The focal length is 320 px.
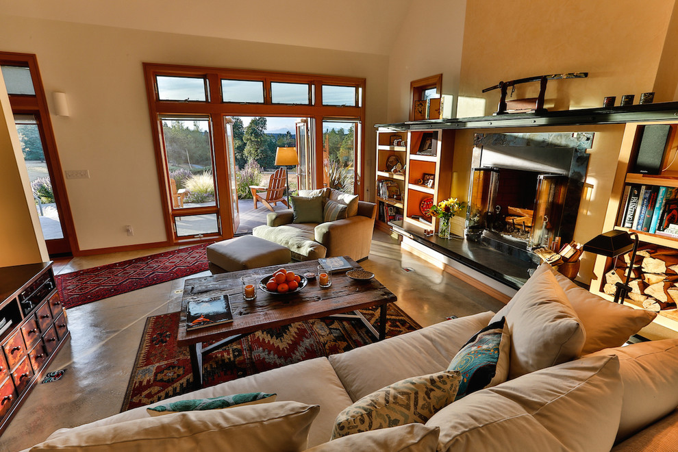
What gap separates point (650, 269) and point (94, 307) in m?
4.73

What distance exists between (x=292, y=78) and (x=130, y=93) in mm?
2210

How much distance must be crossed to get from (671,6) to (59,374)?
477 centimetres

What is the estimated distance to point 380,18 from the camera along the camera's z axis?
4.86 m

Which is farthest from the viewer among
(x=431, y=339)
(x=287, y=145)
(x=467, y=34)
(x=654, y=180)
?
(x=287, y=145)

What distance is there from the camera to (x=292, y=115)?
5129mm

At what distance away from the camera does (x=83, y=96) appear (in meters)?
4.09

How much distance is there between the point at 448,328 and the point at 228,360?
1.56 metres

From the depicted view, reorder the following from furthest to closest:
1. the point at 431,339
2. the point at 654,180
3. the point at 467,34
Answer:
the point at 467,34, the point at 654,180, the point at 431,339

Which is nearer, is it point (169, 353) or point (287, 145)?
point (169, 353)

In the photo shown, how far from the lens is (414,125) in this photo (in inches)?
172

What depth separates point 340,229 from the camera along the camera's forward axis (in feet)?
12.0

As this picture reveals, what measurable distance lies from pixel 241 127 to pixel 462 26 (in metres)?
6.48

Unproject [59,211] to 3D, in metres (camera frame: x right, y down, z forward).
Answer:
(-3.76, -0.19, 4.34)

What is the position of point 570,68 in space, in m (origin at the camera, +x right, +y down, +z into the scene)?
(1.95, -1.33, 2.72)

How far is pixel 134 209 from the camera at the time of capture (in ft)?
15.0

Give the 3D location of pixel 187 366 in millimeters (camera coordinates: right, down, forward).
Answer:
(-1072, 999, 2287)

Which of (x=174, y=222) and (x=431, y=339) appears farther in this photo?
(x=174, y=222)

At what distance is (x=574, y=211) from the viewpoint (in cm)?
279

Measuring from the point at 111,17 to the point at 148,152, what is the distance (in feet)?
5.34

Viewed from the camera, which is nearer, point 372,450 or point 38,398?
point 372,450

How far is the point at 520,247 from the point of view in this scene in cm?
332

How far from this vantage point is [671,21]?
2111mm
